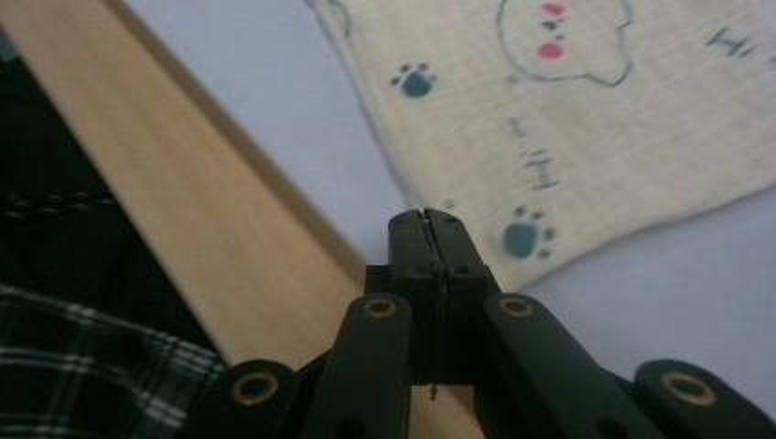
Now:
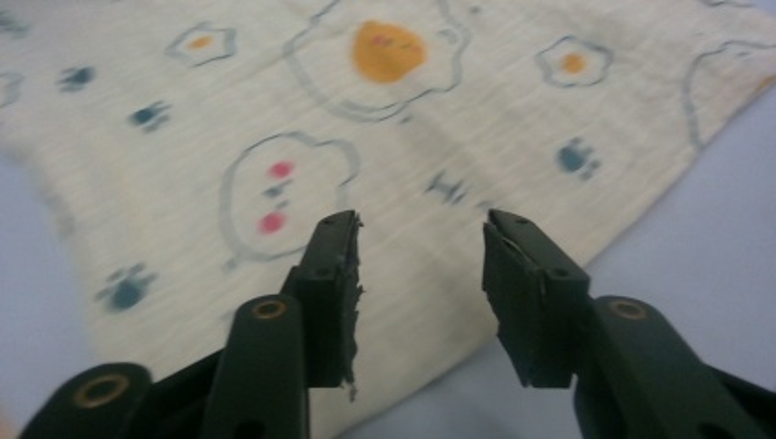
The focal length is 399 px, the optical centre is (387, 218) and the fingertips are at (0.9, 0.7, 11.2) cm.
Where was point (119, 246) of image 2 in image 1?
[401, 47]
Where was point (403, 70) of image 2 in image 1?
out of view
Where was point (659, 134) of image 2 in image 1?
out of view
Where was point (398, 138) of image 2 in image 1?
out of view
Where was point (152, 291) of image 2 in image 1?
[438, 88]
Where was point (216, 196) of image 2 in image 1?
[491, 22]
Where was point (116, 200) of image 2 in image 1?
[392, 11]
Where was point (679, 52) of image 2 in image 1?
out of view
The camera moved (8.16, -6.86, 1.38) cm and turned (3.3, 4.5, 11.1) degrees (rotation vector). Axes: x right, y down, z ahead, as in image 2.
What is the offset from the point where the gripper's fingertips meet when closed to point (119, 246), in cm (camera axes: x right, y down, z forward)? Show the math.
In image 1: (401, 47)
Lens distortion: small
With the camera's turn undone = (401, 47) rotated by (-3.3, -4.5, -11.1) degrees = (339, 76)
Parallax in x = 339 - 119 = 220 px
Pixels from centre = 339 - 387 = -48 px
Depth = (focal length * move right - pixels from centre * move ahead) / parallax = (399 * 8.16 - (-48) * 1.38) / 220 = (3255.84 - (-66.24)) / 220 = 3322.08 / 220 = 15.1 cm
Right of the camera = (x - centre x) * depth / focal length = (119 - 387) * 15.1 / 399 = -10.1 cm
Down from the camera = (y - centre y) * depth / focal length = (246 - 218) * 15.1 / 399 = 1.1 cm
Offset = (right, down, depth) - fingertips = (-10.1, 1.1, 15.1) - (0.9, 0.7, 11.2) = (-11.0, 0.4, 3.9) cm
Would the fingertips close on that exact spot? no
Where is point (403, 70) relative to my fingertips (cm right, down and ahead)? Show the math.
In image 1: out of view, so can't triangulate
Depth by eye ~ 17.7 cm
Right of the camera = (x - centre x) * depth / focal length = (403 - 387) * 17.7 / 399 = 0.7 cm
Down from the camera = (y - centre y) * depth / focal length = (70 - 218) * 17.7 / 399 = -6.6 cm
Offset = (right, down, depth) - fingertips = (0.7, -6.6, 17.7) - (0.9, 0.7, 11.2) = (-0.2, -7.3, 6.5) cm
Would the fingertips close on that exact spot? no
